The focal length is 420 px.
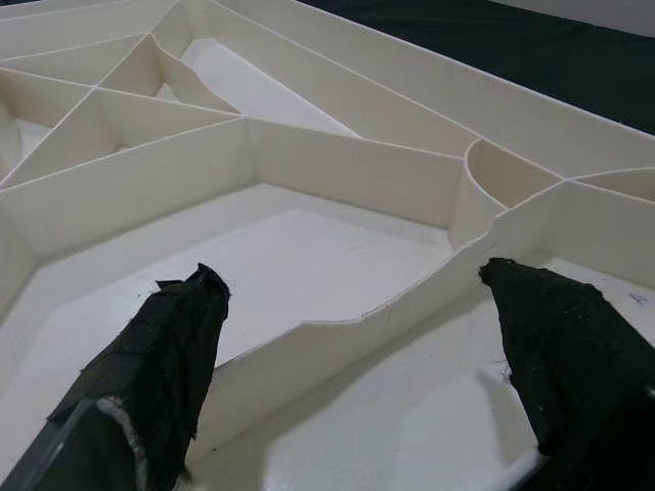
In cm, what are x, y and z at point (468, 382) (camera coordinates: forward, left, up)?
(13.2, -4.3, -4.4)

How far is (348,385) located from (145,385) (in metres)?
0.082

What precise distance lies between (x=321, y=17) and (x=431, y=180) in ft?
0.690

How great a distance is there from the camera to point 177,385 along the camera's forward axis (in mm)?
71

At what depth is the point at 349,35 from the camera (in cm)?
30.0

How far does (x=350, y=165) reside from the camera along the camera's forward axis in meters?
0.195

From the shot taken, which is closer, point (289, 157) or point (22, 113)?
point (289, 157)

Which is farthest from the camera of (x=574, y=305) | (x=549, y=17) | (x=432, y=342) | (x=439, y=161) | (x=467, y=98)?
(x=549, y=17)

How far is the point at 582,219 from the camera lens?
157 millimetres

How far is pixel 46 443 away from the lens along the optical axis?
0.173 ft

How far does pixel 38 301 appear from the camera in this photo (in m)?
0.166

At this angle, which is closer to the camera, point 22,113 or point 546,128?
point 546,128

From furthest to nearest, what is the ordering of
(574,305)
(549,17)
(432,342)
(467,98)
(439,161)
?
(549,17)
(467,98)
(439,161)
(432,342)
(574,305)

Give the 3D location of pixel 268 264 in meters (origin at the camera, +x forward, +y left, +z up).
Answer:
(0.177, 0.027, -0.009)

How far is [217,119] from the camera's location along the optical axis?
0.706ft

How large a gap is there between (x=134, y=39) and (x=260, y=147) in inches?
6.77

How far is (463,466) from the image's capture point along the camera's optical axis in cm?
11.4

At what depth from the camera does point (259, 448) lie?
0.393 ft

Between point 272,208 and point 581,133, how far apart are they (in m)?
0.149

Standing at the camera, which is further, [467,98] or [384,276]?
[467,98]

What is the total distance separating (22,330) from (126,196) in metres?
0.068

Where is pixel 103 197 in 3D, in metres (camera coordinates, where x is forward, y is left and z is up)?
(0.186, 0.102, 0.020)

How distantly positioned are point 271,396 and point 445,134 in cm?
15.1
